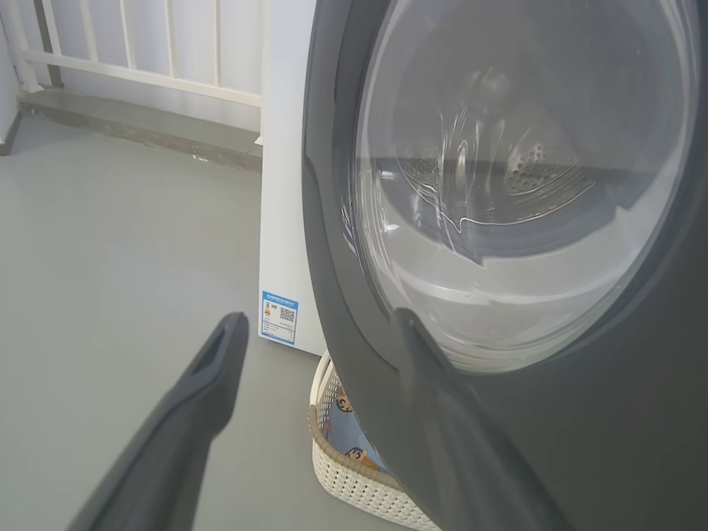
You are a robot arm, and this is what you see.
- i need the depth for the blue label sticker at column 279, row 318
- around 0.625m
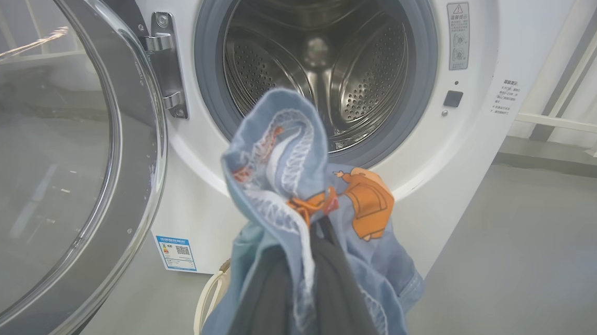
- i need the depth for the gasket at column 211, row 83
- around 0.346m
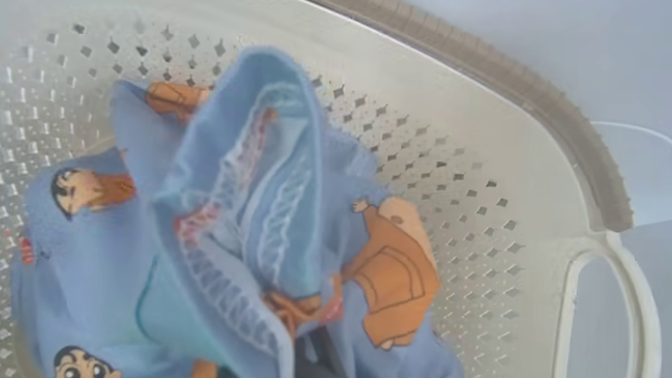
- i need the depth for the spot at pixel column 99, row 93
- around 0.209m
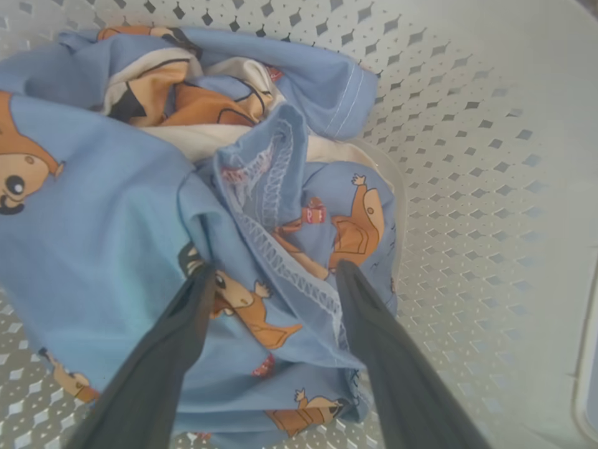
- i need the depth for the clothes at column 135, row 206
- around 0.088m
